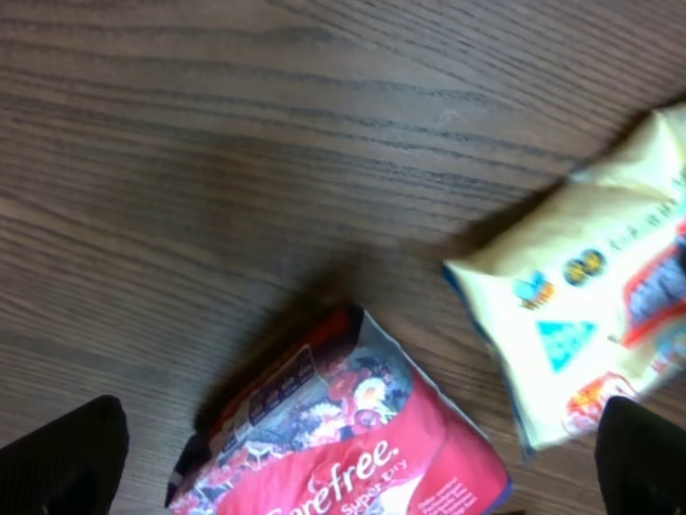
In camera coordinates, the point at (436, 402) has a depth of 21.2 centimeters.
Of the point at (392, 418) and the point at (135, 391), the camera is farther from the point at (135, 391).
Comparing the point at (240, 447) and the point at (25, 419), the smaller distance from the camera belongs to the point at (240, 447).
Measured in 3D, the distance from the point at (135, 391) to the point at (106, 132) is 13.6 centimeters.
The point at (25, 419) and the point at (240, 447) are 14.2 centimeters apart.
